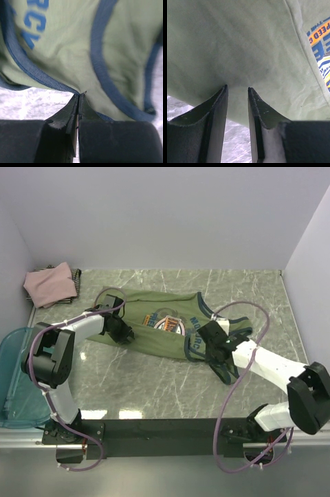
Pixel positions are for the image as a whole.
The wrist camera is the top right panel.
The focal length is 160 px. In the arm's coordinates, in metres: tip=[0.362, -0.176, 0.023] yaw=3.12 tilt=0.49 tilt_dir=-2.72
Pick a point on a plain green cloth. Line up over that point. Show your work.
Plain green cloth: at (216, 26)
Going straight down, the gripper lands at: (234, 84)
Error right in the picture: about -0.011 m
Error up in the picture: about 0.061 m
Picture right, in the arm's axes = (cos(yaw), sin(yaw)) = (cos(3.12), sin(3.12)) = (-1.000, 0.022)
Picture up, in the arm's axes = (-sin(yaw), cos(yaw)) = (-0.022, -1.000)
Move = error right * picture right + error up * picture up = -0.011 * (-1.000, 0.022) + 0.061 * (-0.022, -1.000) = (0.010, -0.061) m
Target = tip + move = (0.362, -0.176) + (0.010, -0.061) = (0.372, -0.237) m
Length of the move = sqrt(0.010^2 + (-0.061)^2) = 0.062 m
Lined up to begin with (within 0.02 m)? 0.062 >= 0.02, so no
